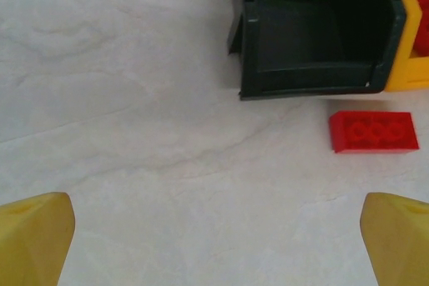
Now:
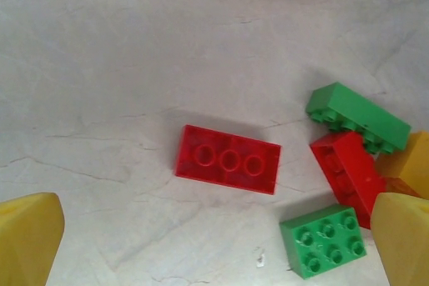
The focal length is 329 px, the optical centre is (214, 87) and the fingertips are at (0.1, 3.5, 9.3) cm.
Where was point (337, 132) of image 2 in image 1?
out of view
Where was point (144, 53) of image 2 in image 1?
[239, 237]
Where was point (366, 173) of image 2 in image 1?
out of view
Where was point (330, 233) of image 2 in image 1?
out of view
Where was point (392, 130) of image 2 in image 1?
out of view
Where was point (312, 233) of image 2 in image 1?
out of view
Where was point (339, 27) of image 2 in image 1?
[422, 199]
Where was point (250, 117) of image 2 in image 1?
out of view
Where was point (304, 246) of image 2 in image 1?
out of view
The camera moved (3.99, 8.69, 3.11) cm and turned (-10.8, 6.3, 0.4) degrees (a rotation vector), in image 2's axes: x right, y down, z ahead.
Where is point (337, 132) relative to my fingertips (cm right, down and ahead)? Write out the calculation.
Match in image 1: out of view, so can't triangulate
Depth by eye: about 23.6 cm
Right of the camera = (x - centre x) * depth / focal length = (337 - 214) * 23.6 / 329 = 8.8 cm
Down from the camera = (y - centre y) * depth / focal length = (132 - 87) * 23.6 / 329 = 3.2 cm
Offset = (right, down, depth) - fingertips = (8.8, 3.2, 23.6) - (0.1, 3.5, 9.3) = (8.7, -0.3, 14.3) cm
Between the fingers? no
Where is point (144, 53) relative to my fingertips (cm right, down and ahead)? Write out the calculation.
Match in image 1: (239, 237)
Lens distortion: small
With the camera's turn undone = (239, 237) rotated by (10.8, -6.3, -0.4) degrees = (203, 167)
Disparity in y = 167 - 53 = 114 px
Pixels from centre = 167 - 87 = 80 px
Depth = (focal length * move down - pixels from centre * move ahead) / disparity = (329 * 8.69 - 80 * 3.11) / 114 = (2859.01 - 248.8) / 114 = 2610.21 / 114 = 22.9 cm
Right of the camera = (x - centre x) * depth / focal length = (144 - 214) * 22.9 / 329 = -4.9 cm
Down from the camera = (y - centre y) * depth / focal length = (53 - 87) * 22.9 / 329 = -2.4 cm
Offset = (right, down, depth) - fingertips = (-4.9, -2.4, 22.9) - (0.1, 3.5, 9.3) = (-5.0, -5.9, 13.6) cm
Between the fingers? no
